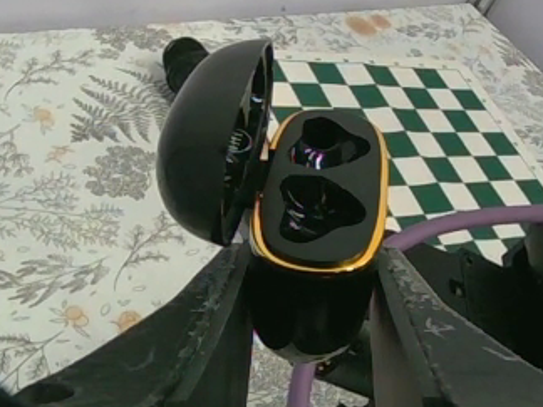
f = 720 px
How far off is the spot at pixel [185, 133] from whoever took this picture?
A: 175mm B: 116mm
B

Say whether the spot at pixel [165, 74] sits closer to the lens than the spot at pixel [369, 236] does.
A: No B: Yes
A

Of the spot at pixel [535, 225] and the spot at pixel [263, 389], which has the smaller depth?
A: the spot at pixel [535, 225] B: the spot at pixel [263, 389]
A

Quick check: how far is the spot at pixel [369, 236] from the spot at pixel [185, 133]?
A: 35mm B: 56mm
A

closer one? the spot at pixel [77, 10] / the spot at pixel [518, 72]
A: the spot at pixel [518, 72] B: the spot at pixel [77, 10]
B

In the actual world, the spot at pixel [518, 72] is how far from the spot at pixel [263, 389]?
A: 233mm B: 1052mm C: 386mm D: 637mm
D

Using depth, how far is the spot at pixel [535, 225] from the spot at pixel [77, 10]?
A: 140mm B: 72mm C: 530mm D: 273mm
C

